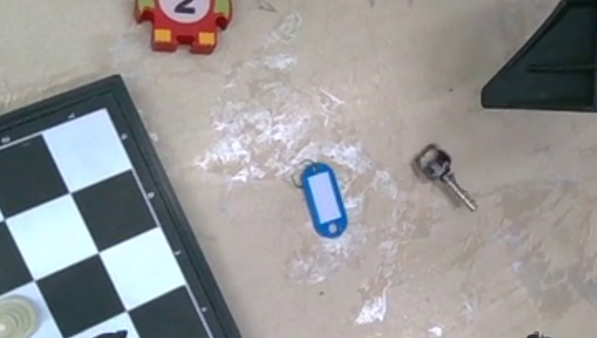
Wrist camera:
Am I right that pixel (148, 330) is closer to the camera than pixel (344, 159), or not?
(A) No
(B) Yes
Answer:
B
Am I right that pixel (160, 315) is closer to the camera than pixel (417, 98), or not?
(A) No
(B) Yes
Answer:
B
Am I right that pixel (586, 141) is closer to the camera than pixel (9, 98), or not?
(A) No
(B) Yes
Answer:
A
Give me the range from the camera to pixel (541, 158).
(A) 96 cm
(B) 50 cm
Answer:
B
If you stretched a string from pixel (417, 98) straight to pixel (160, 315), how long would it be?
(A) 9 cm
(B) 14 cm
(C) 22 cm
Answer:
C
